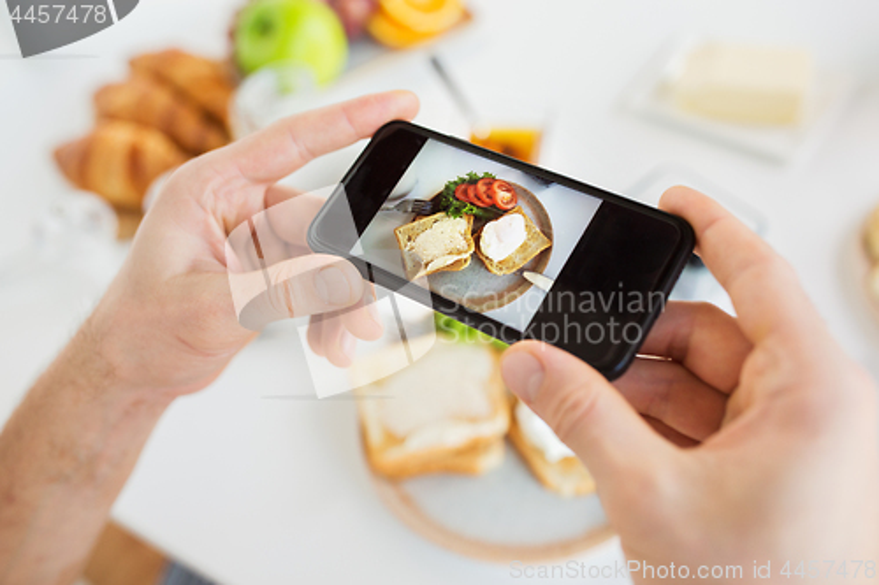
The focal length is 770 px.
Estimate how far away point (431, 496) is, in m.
0.526
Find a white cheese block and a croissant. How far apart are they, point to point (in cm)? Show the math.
White cheese block: at (746, 83), depth ≈ 67.0 cm
Croissant: at (160, 113), depth ≈ 66.7 cm
Gap across the image ≈ 51.0 cm
Depth gap = 67.0 - 66.7 = 0.3 cm
Total distance = √(gap across the image² + depth gap²) = √(51.0² + 0.3²) = 51.0 cm
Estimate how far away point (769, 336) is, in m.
0.350
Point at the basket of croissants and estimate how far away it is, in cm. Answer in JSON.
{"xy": [150, 129], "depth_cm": 66.4}
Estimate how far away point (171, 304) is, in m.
0.418
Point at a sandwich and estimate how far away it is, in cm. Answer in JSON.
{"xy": [435, 411], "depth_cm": 55.0}
